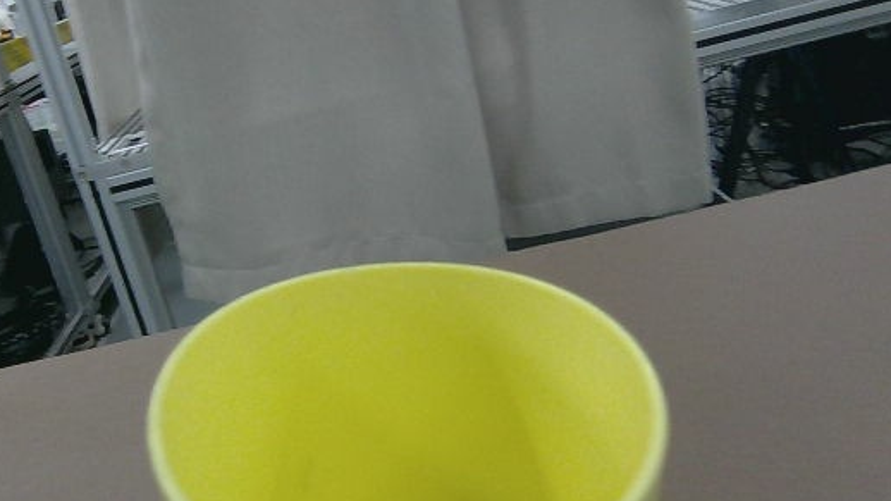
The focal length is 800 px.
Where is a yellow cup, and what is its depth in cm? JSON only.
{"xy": [398, 410], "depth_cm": 14.6}
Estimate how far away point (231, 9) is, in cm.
100.0
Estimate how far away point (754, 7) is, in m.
1.013
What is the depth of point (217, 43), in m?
1.008
